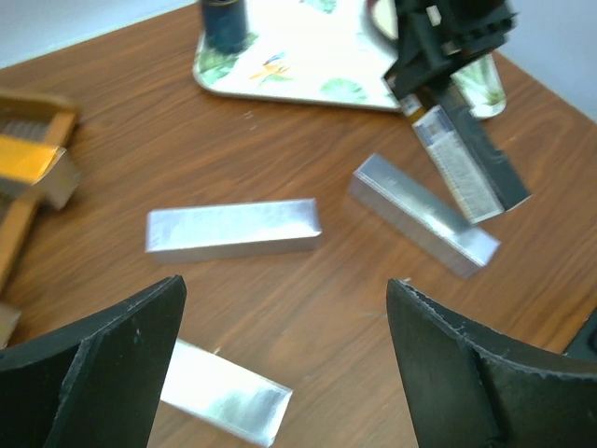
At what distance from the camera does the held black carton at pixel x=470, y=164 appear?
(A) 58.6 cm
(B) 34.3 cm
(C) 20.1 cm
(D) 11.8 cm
B
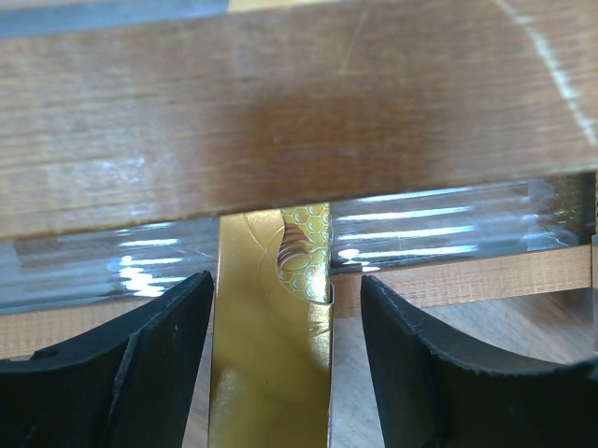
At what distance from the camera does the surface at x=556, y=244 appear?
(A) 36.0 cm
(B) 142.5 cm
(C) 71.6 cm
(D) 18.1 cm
D
